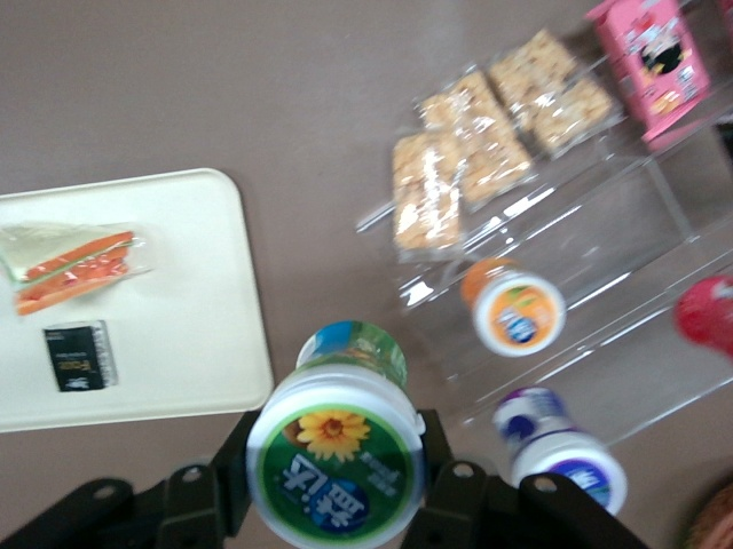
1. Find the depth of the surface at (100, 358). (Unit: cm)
47.7 centimeters
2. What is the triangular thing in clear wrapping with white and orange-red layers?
It looks like a packaged sandwich, possibly a toy one.
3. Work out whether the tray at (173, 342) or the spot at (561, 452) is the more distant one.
the tray
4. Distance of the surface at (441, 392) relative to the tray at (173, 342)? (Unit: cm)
30.3 centimeters
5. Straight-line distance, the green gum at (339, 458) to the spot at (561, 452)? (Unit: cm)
16.9 centimeters
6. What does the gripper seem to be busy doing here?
Picking up or moving a container
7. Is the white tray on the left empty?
No, it holds two items.
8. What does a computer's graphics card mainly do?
It processes and renders images for output to a display.
